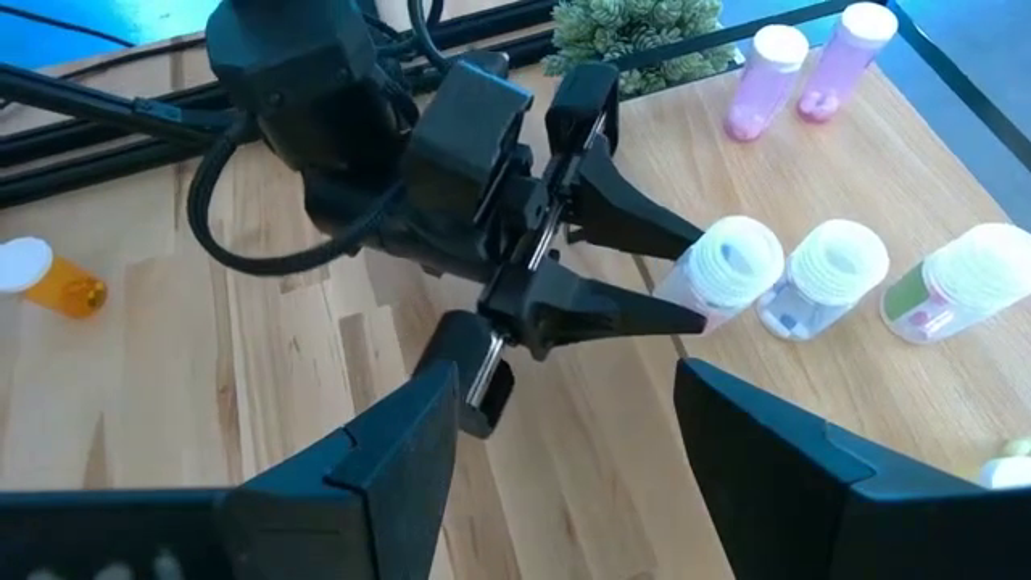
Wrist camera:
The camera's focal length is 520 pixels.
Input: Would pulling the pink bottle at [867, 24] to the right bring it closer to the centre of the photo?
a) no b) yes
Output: a
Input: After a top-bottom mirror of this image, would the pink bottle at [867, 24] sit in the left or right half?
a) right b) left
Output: a
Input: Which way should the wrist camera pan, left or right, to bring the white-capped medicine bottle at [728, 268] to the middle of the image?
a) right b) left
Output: a
